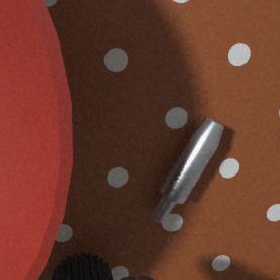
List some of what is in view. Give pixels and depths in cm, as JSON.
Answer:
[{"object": "plug", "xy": [189, 167], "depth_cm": 13.9}]

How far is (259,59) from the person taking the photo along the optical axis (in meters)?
0.140

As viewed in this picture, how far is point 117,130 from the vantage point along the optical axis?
138 millimetres

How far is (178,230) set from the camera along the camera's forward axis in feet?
0.521

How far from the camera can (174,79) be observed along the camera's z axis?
136mm

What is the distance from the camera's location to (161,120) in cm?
14.1

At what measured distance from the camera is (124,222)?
152 mm

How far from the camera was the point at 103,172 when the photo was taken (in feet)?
0.469

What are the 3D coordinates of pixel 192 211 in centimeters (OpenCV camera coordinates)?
(2.0, 2.8, 15.7)

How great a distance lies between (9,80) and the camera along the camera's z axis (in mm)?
102

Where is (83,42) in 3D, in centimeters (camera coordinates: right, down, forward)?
(-1.8, -3.2, 12.5)
